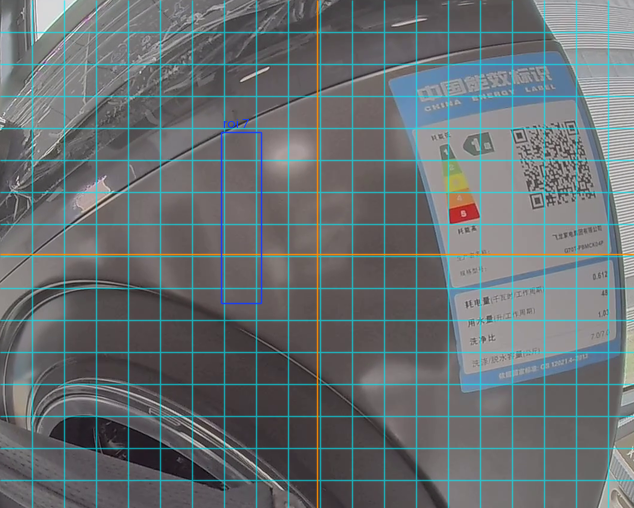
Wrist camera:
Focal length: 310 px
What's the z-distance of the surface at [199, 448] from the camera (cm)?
13.0
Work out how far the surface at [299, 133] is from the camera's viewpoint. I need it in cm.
10.9
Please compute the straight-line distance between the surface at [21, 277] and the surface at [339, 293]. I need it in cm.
20.0
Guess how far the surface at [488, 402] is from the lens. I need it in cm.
10.0
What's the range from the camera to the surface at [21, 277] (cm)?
14.7
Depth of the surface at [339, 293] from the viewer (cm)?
11.0
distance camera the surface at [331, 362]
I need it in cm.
11.2
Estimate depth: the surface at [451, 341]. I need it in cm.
10.3
